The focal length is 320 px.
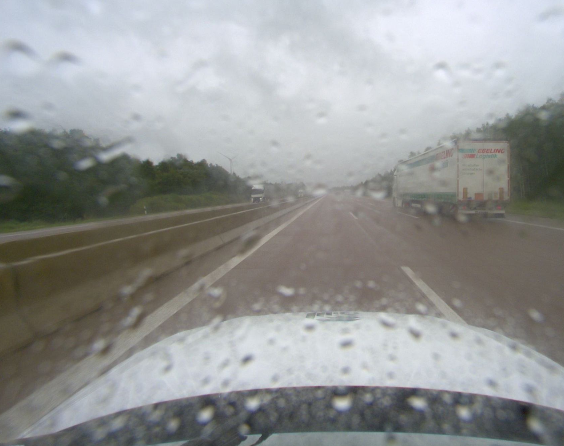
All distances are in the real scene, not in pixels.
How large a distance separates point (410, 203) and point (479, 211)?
11434mm

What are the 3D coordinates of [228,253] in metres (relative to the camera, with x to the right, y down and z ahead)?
(-1.26, 0.71, 8.57)

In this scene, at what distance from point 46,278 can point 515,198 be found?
1594 centimetres

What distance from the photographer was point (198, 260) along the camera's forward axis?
786 centimetres

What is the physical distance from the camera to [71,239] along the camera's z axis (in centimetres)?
772

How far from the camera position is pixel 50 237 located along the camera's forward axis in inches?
286

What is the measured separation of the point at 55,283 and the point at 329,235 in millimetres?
8350

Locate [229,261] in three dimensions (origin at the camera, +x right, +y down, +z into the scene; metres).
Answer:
(-1.09, 0.81, 7.63)

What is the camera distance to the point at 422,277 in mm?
5635

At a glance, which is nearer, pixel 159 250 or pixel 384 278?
pixel 384 278

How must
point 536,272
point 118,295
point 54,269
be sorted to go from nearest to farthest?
point 54,269, point 118,295, point 536,272

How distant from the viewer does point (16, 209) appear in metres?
53.4

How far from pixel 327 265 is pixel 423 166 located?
53.0 ft

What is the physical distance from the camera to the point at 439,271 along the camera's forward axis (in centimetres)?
582

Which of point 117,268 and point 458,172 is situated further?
point 458,172

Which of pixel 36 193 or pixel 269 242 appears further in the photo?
pixel 36 193

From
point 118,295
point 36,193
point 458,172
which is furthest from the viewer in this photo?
point 36,193

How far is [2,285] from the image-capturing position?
378cm

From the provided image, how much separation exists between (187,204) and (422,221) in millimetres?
52373

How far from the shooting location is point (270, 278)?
19.6 ft

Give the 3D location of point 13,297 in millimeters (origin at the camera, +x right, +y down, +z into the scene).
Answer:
(-2705, 724, 3879)

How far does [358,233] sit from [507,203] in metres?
7.43

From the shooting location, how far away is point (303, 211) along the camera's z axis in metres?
25.8
